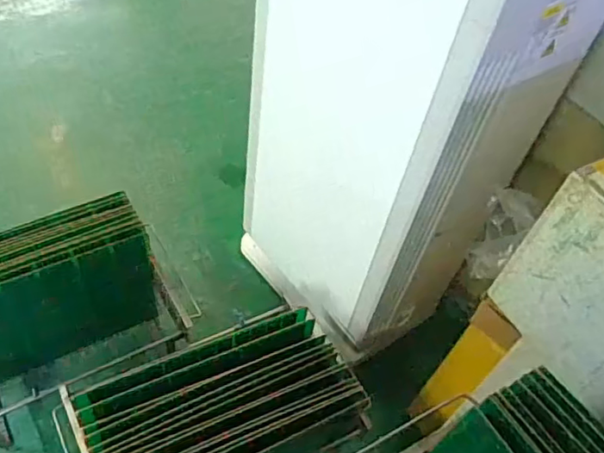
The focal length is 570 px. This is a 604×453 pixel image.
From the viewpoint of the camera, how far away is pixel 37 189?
2030mm

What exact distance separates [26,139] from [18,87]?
0.275 meters

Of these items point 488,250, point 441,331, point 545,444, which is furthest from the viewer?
point 441,331

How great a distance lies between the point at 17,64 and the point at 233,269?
1312 mm

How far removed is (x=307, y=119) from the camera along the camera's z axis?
1.349 meters

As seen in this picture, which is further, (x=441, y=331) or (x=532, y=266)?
(x=441, y=331)

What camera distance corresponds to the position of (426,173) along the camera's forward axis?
112.3cm

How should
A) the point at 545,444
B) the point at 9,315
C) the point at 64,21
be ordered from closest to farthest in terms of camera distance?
the point at 545,444
the point at 9,315
the point at 64,21

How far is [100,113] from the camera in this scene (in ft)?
7.542

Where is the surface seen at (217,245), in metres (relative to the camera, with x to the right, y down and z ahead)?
(-0.291, 0.068, 1.933)

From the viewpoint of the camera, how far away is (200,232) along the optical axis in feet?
6.363

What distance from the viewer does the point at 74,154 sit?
2.167m

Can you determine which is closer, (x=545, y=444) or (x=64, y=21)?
(x=545, y=444)

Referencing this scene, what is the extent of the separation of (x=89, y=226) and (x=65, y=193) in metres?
0.675

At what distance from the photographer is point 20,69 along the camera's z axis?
232.4 centimetres

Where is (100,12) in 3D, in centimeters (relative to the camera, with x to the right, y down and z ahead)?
(-89.0, -93.6, 254.2)

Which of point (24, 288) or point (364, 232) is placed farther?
point (24, 288)

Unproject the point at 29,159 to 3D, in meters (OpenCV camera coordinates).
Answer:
(-1.021, -0.249, 2.096)

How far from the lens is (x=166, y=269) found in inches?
60.21

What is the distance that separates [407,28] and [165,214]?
1.274 meters

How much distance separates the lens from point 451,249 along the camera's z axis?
5.564ft

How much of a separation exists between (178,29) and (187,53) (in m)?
0.153

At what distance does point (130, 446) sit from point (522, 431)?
90.1 centimetres
